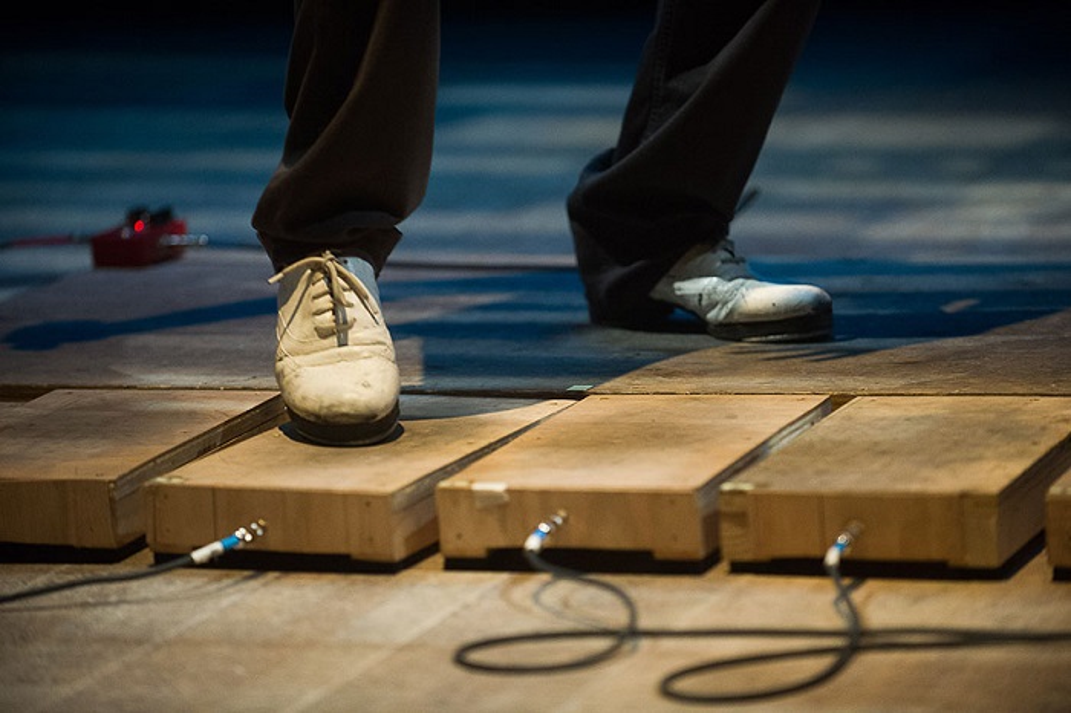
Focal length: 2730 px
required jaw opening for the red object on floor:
0.07 m
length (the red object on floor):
0.12 m
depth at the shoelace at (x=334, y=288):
2.33 m
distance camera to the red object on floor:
3.51 m
